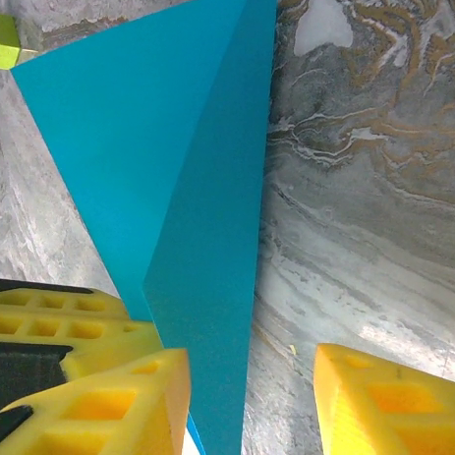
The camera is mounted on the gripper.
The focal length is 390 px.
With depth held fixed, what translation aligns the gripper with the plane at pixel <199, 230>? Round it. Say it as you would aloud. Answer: left by one inch; up by one inch
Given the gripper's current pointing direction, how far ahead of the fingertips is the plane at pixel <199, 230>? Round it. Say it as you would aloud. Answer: one inch
